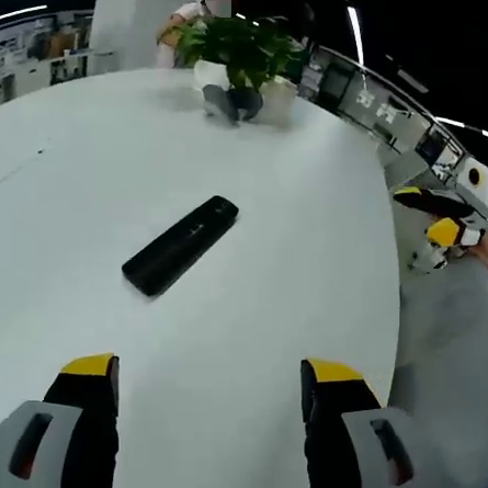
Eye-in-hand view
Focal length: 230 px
How do the black remote and the plant compare, which is closer to the camera? Tell me briefly.
The closer one is the black remote.
Looking at the black remote, how wide is it, in mm? Tell me briefly.
Looks like 40 millimeters.
Tell me the distance between the plant located at x=253, y=49 and the black remote located at x=178, y=247. (in mm) Tell me briefly.
My estimate is 523 millimeters.
